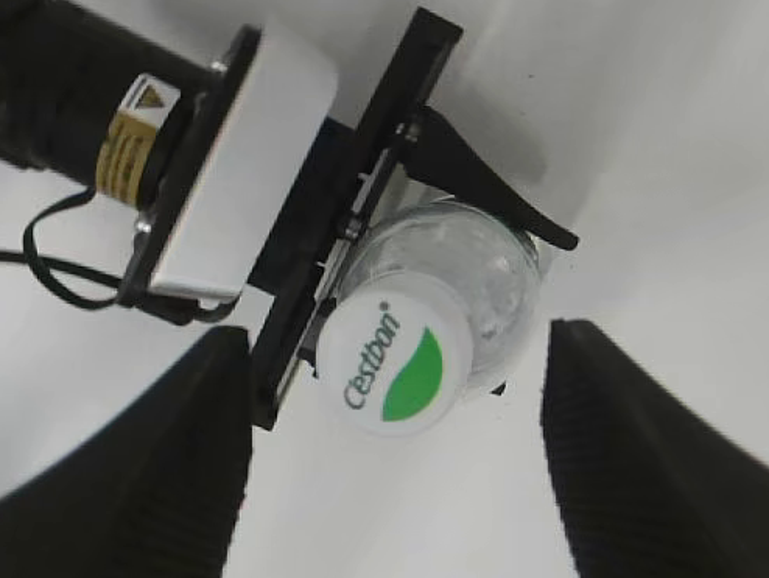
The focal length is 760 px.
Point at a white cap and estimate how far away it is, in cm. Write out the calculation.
Pixel: (396, 345)
Opposite edges: (327, 390), (465, 321)
Apparent span = sqrt((465 - 327)^2 + (390 - 321)^2) = 154 px
Actual span ≈ 2.9 cm
Distance from the camera = focal length * actual span / apparent span = 760 * 2.9 / 154 = 14.3 cm
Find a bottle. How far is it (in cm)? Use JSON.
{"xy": [438, 293], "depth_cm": 14.6}
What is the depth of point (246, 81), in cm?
17.3
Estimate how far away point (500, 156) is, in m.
0.32
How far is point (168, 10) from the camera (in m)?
0.33
